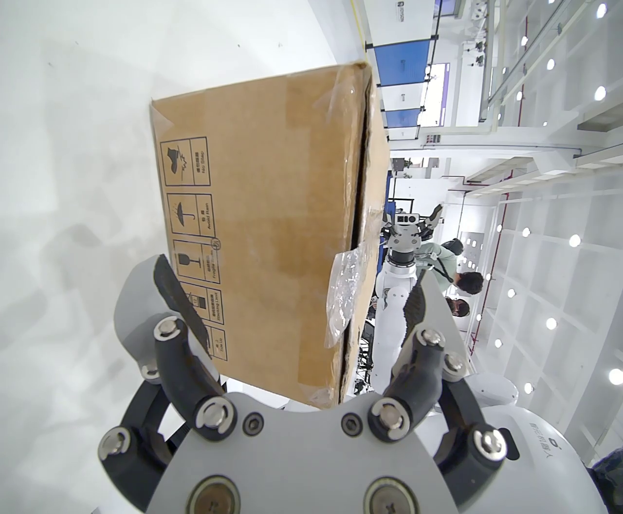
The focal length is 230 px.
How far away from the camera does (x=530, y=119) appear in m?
3.92

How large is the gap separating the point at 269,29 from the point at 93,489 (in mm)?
521

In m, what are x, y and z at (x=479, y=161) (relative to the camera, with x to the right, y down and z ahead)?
(4.341, -2.450, 5.479)

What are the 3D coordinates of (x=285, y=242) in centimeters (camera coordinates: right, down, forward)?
(-1.1, -1.4, 16.1)

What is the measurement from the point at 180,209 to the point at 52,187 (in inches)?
3.13

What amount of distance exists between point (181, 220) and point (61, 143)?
0.09m

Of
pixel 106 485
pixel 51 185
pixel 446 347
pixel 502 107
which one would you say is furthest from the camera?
pixel 502 107

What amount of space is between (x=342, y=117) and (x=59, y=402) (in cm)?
25.2

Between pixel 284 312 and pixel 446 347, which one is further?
pixel 284 312

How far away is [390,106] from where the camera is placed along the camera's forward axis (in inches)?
193.25

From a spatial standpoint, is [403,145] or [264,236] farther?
[403,145]

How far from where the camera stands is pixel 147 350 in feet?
0.26

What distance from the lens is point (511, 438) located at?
417 millimetres

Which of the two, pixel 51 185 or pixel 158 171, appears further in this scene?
pixel 158 171

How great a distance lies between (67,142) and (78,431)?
19.4 centimetres

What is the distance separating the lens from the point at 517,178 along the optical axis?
4.26 metres

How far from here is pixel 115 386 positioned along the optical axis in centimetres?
17.4

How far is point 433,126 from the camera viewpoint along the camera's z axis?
5.08 metres

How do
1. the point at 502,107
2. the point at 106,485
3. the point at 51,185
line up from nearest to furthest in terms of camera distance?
the point at 51,185
the point at 106,485
the point at 502,107

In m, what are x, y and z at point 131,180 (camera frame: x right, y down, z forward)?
(-0.129, -0.061, 0.171)

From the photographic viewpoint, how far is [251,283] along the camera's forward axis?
181 millimetres

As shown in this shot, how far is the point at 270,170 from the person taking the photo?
5.96 inches

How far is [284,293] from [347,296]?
0.05 metres
